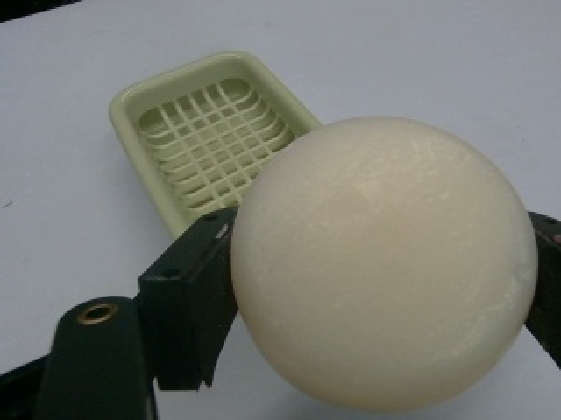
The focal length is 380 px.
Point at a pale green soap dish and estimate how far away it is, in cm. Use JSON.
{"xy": [205, 118], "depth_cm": 21.0}
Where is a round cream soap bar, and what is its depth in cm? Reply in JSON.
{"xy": [384, 258], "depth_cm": 7.1}
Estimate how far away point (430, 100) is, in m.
0.244
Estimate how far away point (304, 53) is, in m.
0.272
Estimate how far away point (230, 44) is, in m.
0.278
